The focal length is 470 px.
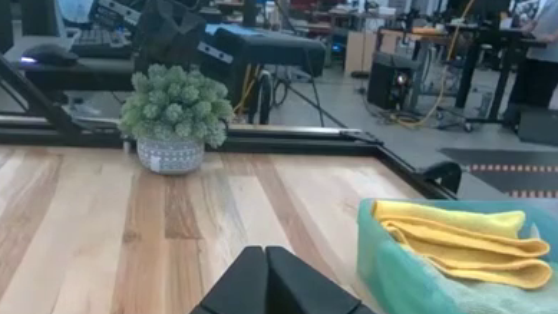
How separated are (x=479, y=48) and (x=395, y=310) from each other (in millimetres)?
4500

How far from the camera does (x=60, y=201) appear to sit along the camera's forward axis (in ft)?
1.68

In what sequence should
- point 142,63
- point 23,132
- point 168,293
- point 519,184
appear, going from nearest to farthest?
1. point 168,293
2. point 142,63
3. point 23,132
4. point 519,184

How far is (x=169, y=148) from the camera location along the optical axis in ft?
1.99

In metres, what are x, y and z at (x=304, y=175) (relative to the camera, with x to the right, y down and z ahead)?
(0.035, 0.028, 0.688)

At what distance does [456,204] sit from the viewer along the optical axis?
1.580 feet

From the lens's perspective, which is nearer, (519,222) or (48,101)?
(519,222)

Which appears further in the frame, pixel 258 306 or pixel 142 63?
pixel 142 63

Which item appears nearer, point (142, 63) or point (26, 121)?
point (142, 63)

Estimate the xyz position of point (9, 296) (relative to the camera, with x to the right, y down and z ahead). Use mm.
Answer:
(-214, 110, 339)

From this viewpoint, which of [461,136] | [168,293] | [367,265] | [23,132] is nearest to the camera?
[168,293]

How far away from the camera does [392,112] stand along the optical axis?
4.64 meters

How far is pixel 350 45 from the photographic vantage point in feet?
15.41

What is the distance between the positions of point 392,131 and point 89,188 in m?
4.10

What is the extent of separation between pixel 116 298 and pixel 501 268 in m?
0.32

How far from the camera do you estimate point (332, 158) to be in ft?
2.59

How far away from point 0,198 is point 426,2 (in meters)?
4.68

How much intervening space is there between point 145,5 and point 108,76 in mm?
571

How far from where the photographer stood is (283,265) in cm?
9.2

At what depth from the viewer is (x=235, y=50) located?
587 millimetres

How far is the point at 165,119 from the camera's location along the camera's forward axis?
1.920ft

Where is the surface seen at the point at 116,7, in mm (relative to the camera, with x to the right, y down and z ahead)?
(-186, -171, 522)

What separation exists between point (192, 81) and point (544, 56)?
14.471 ft
